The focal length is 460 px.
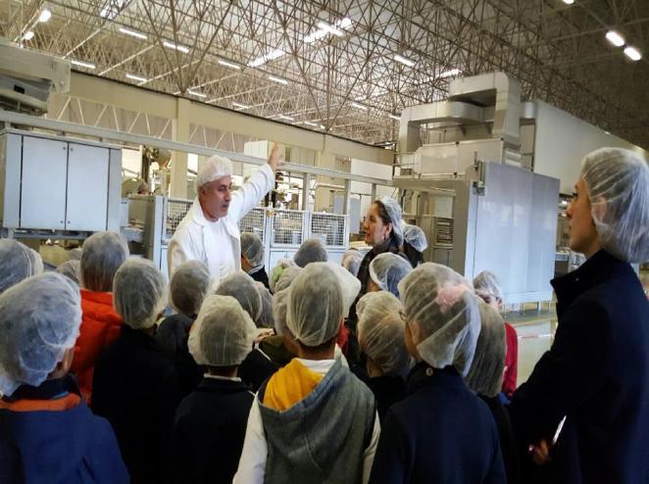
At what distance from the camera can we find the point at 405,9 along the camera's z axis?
36.0ft

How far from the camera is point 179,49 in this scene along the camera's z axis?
11109 mm

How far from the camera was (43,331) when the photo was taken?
1.08 metres

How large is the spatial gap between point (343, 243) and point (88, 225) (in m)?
2.43

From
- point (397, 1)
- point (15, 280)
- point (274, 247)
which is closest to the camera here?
point (15, 280)

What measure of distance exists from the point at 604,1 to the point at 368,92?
6324 mm

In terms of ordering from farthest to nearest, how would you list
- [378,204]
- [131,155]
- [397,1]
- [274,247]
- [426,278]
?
[131,155]
[397,1]
[274,247]
[378,204]
[426,278]

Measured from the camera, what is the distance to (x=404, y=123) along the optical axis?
7086mm

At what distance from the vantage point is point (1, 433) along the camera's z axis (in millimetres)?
997

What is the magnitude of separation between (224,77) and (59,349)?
14789 millimetres

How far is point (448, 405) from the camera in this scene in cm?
105

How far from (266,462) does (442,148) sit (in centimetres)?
587

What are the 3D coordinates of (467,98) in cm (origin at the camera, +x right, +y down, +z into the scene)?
(206, -207, 671)

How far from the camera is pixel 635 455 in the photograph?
113 cm

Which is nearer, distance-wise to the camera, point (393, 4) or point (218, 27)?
point (218, 27)

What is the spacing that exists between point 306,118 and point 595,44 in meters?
10.2

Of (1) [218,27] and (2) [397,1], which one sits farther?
(2) [397,1]

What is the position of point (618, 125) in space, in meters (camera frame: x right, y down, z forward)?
(10.78, -4.26, 17.06)

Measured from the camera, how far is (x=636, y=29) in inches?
433

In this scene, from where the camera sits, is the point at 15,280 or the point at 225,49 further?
the point at 225,49

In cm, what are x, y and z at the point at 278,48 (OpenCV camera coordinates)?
(-127, -538, 1291)

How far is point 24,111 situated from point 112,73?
13.7 meters

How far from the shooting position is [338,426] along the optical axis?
3.65ft
